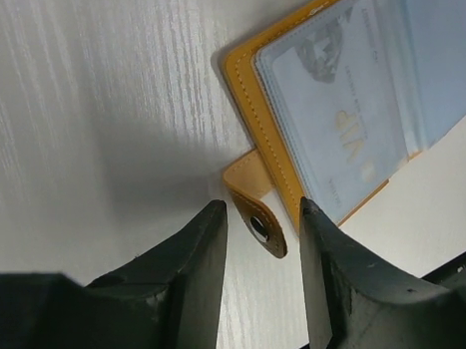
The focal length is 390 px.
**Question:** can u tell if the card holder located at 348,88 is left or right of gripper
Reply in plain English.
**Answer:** Right!

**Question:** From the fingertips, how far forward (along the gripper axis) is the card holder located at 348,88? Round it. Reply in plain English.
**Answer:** 2 inches from the fingertips.

